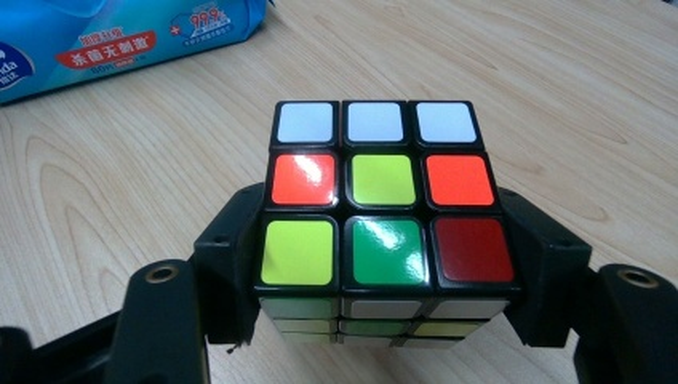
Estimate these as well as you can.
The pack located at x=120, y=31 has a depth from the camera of twenty-two centimetres.
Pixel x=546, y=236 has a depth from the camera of seven centimetres.
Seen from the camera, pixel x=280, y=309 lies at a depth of eight centimetres.
